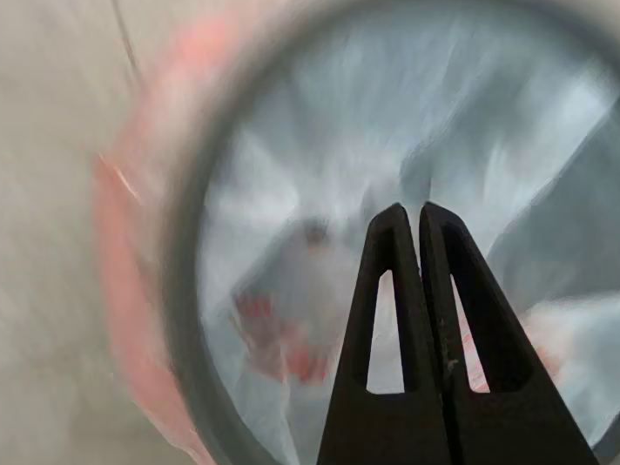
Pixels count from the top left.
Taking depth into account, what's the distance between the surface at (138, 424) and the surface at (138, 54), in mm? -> 304 mm
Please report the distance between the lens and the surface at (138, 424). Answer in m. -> 0.487 m
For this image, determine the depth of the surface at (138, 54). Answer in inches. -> 18.5 in
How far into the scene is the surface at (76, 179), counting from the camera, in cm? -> 46.5 cm
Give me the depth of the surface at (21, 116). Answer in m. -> 0.454 m
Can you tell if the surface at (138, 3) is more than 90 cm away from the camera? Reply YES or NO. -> NO
